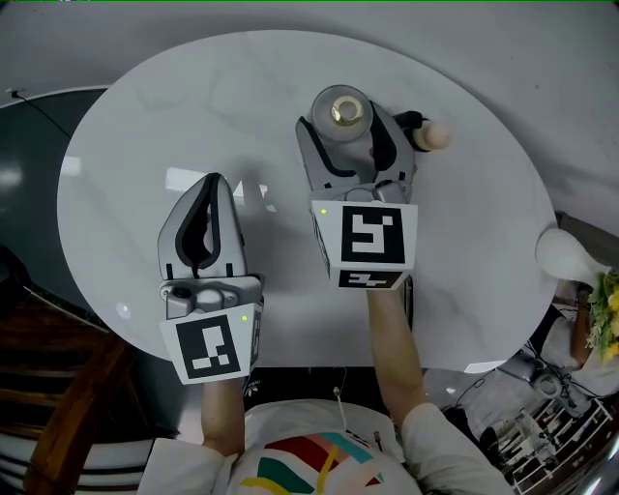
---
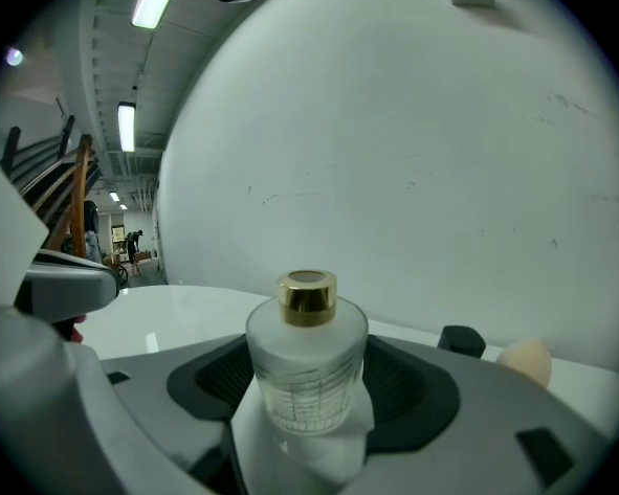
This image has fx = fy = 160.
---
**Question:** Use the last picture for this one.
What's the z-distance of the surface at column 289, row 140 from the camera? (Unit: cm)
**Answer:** 26.3 cm

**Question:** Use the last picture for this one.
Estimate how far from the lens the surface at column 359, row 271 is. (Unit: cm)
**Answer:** 21.4 cm

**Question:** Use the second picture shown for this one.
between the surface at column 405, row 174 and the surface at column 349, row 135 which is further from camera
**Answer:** the surface at column 349, row 135

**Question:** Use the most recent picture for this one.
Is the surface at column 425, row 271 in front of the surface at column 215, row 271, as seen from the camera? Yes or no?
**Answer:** yes

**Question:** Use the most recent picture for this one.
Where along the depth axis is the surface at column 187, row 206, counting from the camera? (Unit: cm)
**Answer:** 67.8 cm

